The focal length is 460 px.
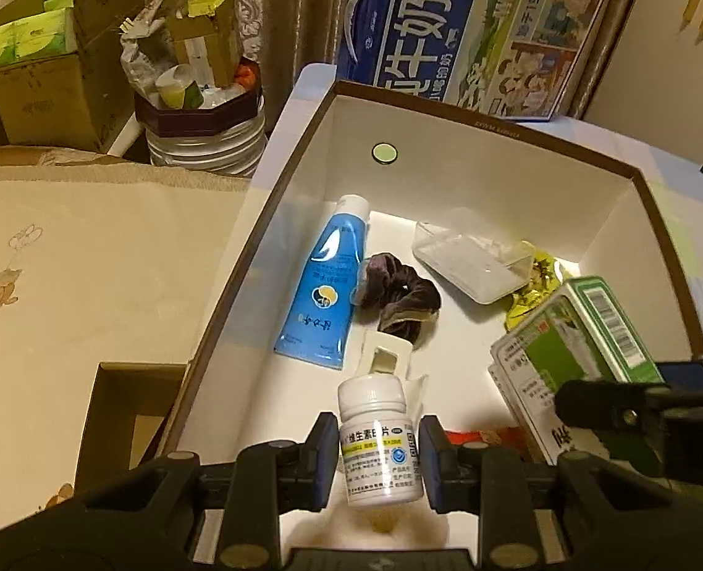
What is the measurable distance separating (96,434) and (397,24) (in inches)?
19.56

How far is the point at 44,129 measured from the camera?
828 mm

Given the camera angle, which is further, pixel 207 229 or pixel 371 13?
pixel 207 229

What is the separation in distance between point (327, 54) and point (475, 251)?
128.7cm

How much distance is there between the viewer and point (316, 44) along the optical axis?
1.38 meters

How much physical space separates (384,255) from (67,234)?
666 mm

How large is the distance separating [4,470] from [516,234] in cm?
66.9

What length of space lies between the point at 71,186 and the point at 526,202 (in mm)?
837

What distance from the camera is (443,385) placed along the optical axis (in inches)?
11.55

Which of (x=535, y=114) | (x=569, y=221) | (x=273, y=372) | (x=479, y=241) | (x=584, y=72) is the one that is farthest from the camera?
(x=584, y=72)

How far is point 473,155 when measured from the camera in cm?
32.7

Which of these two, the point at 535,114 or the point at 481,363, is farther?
the point at 535,114

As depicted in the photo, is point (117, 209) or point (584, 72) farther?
point (584, 72)

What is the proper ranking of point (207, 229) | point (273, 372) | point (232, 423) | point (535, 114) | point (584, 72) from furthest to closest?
1. point (584, 72)
2. point (207, 229)
3. point (535, 114)
4. point (273, 372)
5. point (232, 423)

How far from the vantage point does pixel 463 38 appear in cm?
41.2

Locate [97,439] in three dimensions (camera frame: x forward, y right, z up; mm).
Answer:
(403, -265, -154)

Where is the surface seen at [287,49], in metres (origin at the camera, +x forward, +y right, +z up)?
(1.421, -0.228, 0.809)

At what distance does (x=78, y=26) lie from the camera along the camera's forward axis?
0.68 metres

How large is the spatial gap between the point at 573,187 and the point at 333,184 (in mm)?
194

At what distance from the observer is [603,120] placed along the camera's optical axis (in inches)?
48.47

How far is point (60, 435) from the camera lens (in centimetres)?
48.7

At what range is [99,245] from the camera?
0.70m

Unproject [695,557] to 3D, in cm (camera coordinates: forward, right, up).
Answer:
(4.4, 4.9, -3.9)
